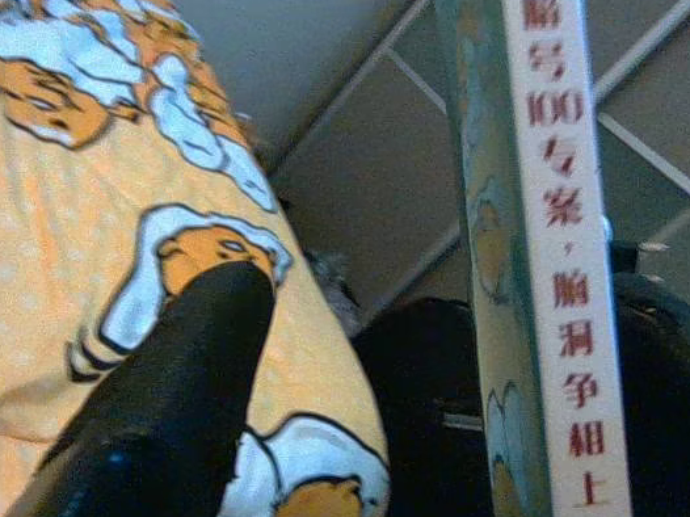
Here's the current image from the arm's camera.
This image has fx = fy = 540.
(1) Which one is less deep in the scene, the spot at (356, 492) or the spot at (255, 319)?
Solution: The spot at (255, 319).
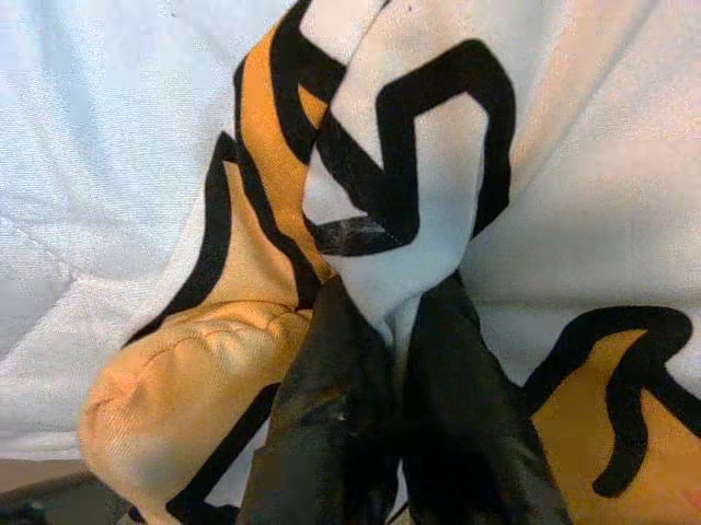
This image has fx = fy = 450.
(2) Which one is less deep in the scene, the spot at (393, 103) or the spot at (241, 272)?
Solution: The spot at (393, 103).
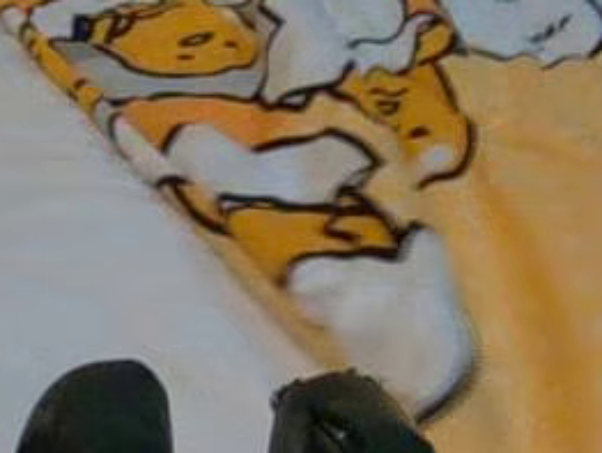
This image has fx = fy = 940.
(3) Which one is less deep in the scene, the spot at (125, 111) or the spot at (529, 336)?
Solution: The spot at (529, 336).
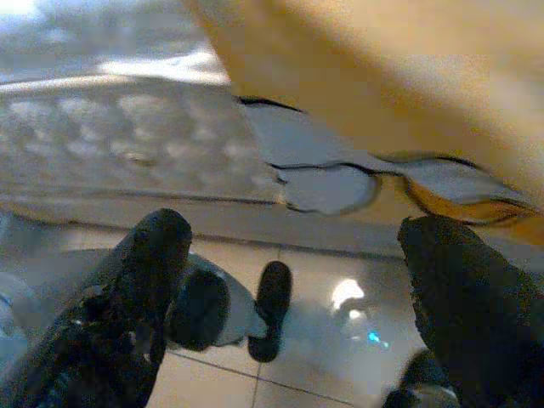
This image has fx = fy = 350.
(4) Which one is less deep in the scene, the spot at (365, 382) or the spot at (464, 276)?
Solution: The spot at (464, 276).
